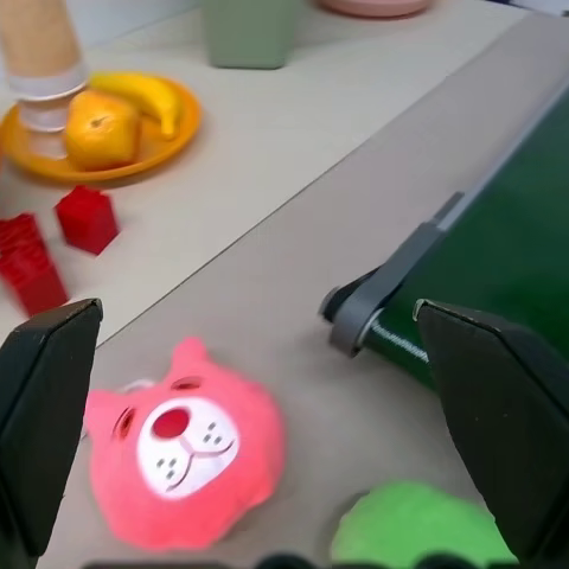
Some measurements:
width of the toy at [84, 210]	4.0 cm
